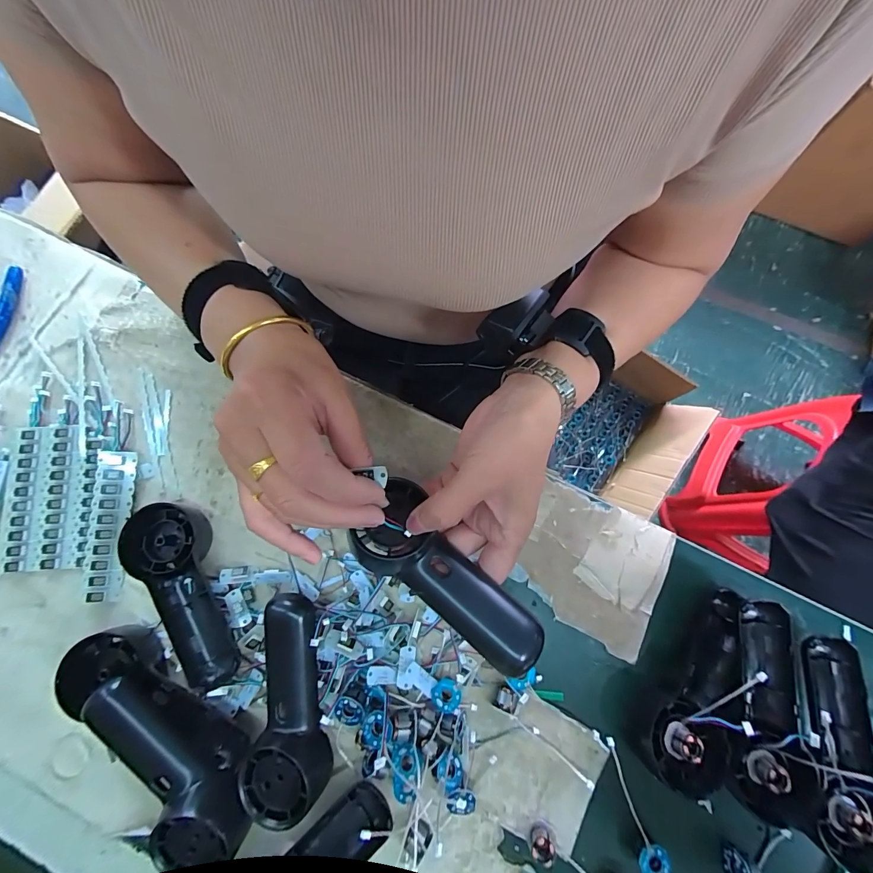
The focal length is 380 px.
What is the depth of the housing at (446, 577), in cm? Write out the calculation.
Edges: (352, 529), (532, 668)
Physical size: about 14.7 cm
Size in pixels = sqrt((532 - 352)^2 + (668 - 529)^2) = 227 px
Distance = focal length * physical size / size in pixels = 380 * 14.7 / 227 = 24.6 cm
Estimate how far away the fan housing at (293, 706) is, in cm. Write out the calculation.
Edges: (308, 599), (275, 831)
Physical size: about 18.0 cm
Size in pixels = sqrt((308 - 275)^2 + (831 - 599)^2) = 234 px
Distance = focal length * physical size / size in pixels = 380 * 18.0 / 234 = 29.2 cm
